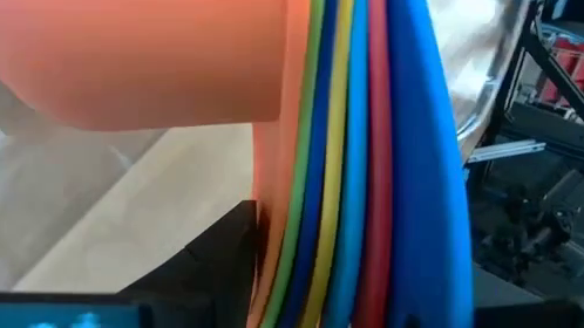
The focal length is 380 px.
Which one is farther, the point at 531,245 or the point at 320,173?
the point at 531,245

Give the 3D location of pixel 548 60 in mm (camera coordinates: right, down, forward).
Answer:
(458, -186, 695)

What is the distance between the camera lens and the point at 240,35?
0.07m

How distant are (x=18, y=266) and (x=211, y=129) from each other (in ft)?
0.33

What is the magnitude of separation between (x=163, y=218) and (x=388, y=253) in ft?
0.47

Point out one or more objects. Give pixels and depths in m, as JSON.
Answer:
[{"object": "nested measuring cups", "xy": [340, 139], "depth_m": 0.071}]

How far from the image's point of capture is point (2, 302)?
3.4 cm

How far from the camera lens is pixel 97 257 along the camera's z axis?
16.6 cm

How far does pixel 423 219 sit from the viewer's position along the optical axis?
0.06 m

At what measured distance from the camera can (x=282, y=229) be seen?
0.08m

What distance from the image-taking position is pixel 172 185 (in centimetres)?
18.5

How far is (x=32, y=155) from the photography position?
0.412ft

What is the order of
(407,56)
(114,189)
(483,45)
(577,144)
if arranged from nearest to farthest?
1. (407,56)
2. (114,189)
3. (483,45)
4. (577,144)

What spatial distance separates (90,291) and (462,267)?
169 millimetres

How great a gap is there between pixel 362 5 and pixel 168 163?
135mm

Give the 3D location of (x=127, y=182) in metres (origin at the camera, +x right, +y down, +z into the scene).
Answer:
(-0.072, 0.008, 0.162)

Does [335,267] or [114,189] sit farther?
[114,189]

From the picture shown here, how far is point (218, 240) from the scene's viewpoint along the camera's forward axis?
0.254 ft
